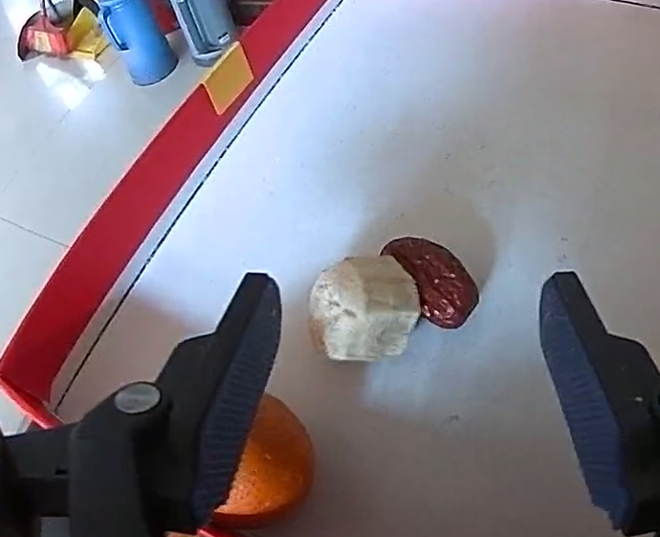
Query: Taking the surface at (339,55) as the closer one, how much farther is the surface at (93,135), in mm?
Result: 1303 millimetres
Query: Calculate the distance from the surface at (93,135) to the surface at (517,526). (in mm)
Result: 1633 millimetres
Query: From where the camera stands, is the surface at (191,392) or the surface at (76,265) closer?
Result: The surface at (191,392)
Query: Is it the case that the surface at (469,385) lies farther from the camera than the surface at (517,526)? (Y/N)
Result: Y
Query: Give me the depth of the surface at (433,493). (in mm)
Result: 135 millimetres
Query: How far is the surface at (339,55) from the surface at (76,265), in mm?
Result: 138 millimetres
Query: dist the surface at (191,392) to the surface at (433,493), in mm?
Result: 75 millimetres
